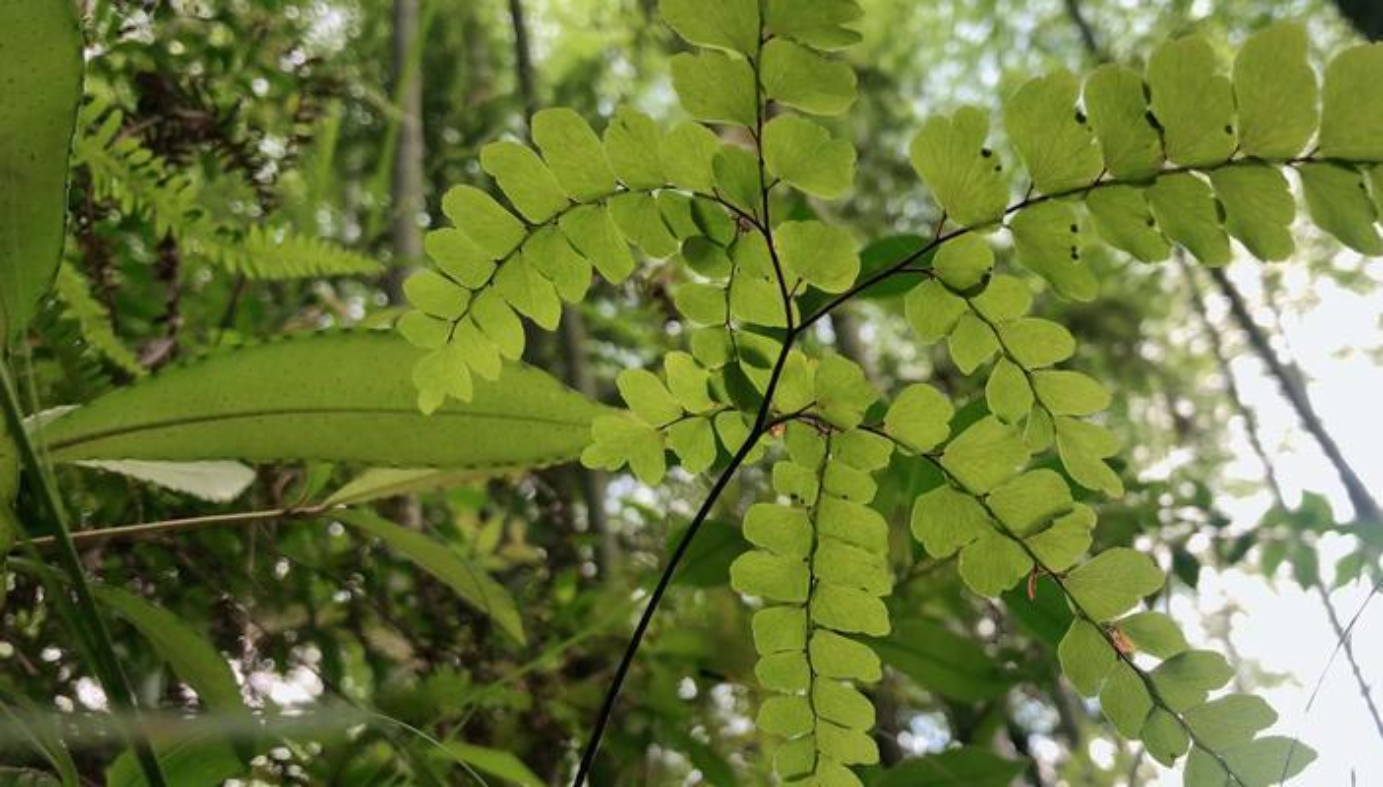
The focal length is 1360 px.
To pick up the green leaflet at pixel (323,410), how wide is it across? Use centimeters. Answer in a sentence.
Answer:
For the green leaflet at pixel (323,410), the width is 3.2 cm.
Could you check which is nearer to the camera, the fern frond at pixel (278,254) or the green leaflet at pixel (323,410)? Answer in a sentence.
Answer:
Of the fern frond at pixel (278,254) and the green leaflet at pixel (323,410), the one in front from the camera's view is the green leaflet.
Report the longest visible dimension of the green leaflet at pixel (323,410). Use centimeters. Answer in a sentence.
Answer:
The overall length of the green leaflet at pixel (323,410) works out to 14.4 cm.
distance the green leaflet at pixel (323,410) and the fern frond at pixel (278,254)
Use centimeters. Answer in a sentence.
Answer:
The distance from the green leaflet at pixel (323,410) to the fern frond at pixel (278,254) is 12.6 cm.
